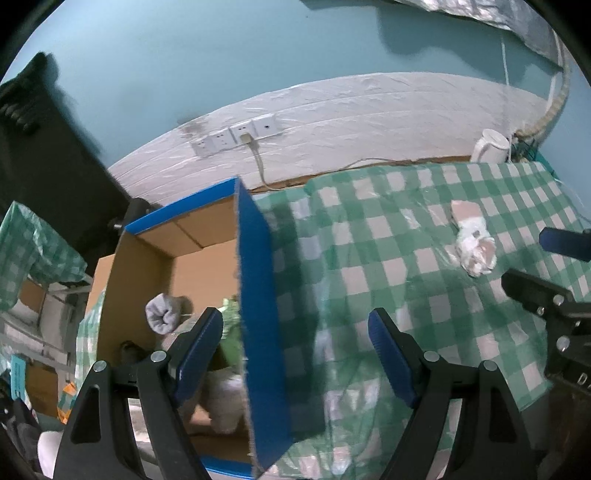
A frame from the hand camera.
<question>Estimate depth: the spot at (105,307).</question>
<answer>Approximately 22.2 cm.</answer>
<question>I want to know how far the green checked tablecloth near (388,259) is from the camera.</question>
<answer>Approximately 27.4 cm.</answer>
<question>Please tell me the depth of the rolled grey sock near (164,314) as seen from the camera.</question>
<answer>Approximately 27.1 cm.</answer>
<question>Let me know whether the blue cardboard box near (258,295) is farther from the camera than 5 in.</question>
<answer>Yes.</answer>
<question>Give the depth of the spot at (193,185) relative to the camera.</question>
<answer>Approximately 90.9 cm.</answer>
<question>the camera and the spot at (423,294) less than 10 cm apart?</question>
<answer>No.</answer>
